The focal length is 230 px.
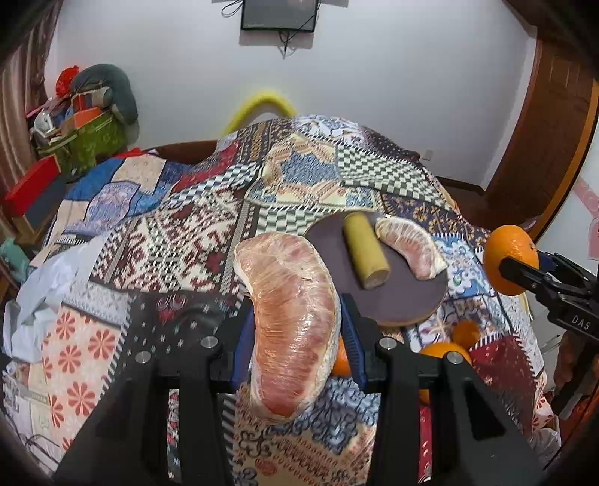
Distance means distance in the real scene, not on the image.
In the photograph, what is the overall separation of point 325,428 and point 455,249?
33.2cm

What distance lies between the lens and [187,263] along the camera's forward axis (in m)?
0.232

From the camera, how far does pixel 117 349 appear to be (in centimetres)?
16.9

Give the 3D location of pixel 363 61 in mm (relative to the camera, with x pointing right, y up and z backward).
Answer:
(377, 1068, -1025)

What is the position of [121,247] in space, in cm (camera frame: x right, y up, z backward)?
(-24.5, -0.9, -24.5)

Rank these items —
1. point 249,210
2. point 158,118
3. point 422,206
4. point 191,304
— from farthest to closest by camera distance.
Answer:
point 158,118, point 422,206, point 249,210, point 191,304

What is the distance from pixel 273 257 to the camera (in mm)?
116

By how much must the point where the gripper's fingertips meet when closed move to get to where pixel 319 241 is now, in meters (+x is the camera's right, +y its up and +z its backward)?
(0.025, 0.034, -0.160)

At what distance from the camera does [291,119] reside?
1.921ft

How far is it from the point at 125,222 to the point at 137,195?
0.455 metres

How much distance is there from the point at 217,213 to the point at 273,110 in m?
1.190

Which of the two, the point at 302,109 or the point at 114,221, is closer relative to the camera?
the point at 114,221

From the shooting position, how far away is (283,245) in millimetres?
121

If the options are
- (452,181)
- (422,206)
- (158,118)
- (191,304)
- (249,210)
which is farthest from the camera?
(452,181)

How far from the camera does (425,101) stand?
3.948 ft

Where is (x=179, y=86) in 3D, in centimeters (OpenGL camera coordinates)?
(-72.5, 92.4, -100.7)

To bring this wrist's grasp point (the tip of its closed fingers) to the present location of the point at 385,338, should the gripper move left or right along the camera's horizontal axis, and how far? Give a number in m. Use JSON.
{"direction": "right", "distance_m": 0.033}

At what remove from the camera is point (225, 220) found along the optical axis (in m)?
0.291

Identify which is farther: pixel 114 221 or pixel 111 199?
pixel 111 199

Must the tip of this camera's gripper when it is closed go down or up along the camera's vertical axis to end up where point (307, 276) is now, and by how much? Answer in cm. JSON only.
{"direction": "up", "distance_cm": 1.8}

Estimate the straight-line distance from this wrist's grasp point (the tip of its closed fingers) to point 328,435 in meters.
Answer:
0.119

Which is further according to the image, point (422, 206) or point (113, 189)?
point (113, 189)

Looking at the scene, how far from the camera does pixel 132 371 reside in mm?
52

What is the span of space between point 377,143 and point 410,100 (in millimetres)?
1063

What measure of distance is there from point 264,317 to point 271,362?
0.068 feet

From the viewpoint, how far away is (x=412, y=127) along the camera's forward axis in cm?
136.8

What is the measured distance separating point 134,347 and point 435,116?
1.908 metres
